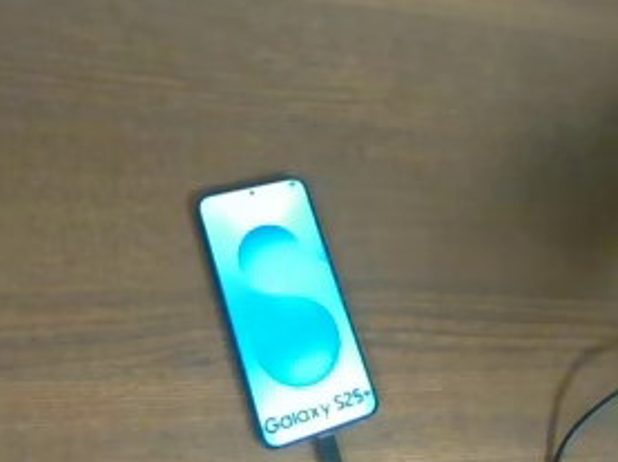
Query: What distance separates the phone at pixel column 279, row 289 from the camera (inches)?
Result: 18 in, roughly.
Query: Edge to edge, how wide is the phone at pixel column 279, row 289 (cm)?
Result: It's about 7 cm across.
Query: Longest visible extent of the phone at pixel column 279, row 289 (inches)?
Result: 6 in.
